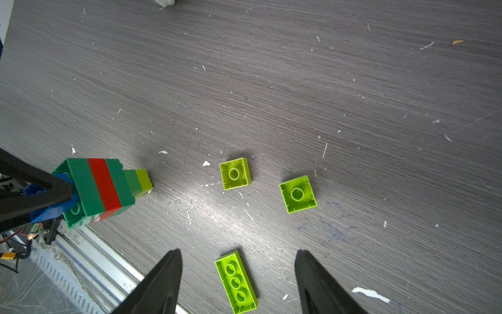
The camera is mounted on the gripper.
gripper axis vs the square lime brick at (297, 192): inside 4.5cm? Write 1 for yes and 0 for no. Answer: 0
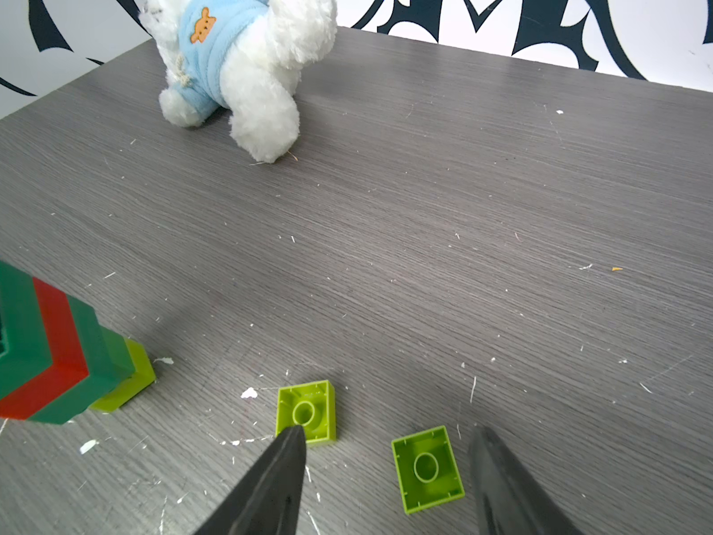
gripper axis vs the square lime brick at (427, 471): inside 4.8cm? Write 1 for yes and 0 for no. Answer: 0
